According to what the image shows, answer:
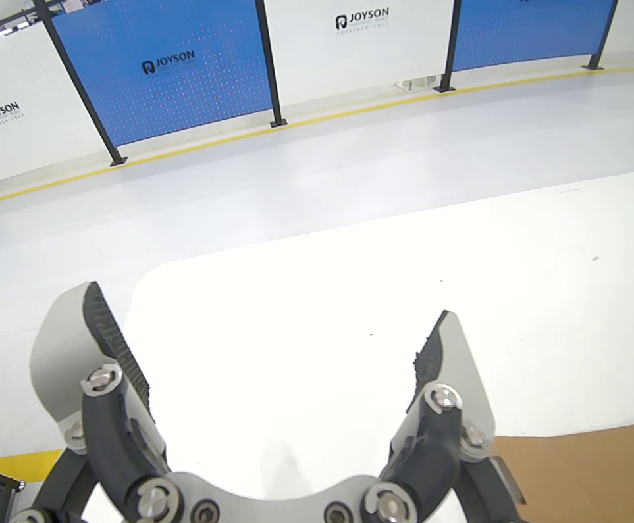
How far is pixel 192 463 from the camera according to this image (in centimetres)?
23.5

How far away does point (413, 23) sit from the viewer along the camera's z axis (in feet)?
8.155

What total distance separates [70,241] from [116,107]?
3.811 feet

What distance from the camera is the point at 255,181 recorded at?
6.805ft

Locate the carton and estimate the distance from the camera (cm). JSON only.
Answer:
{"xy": [602, 467], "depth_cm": 22.5}

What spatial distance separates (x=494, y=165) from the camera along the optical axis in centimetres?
192.9

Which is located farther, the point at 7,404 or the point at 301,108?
the point at 301,108

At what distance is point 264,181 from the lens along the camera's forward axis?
2.048 meters

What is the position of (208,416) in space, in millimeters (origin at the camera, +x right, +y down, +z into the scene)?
(-99, 143, 266)

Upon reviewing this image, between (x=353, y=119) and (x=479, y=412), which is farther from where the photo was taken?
(x=353, y=119)

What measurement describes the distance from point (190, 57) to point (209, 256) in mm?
2395

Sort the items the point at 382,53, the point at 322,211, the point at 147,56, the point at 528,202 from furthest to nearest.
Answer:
the point at 382,53 → the point at 147,56 → the point at 322,211 → the point at 528,202

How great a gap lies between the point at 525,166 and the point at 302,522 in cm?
222.4

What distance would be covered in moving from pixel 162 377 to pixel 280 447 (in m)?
0.144

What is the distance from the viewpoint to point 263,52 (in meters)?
2.325

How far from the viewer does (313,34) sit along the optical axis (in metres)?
2.350

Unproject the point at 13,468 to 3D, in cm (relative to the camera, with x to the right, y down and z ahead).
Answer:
(-105.3, 71.4, 83.3)

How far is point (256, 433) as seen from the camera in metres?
0.254
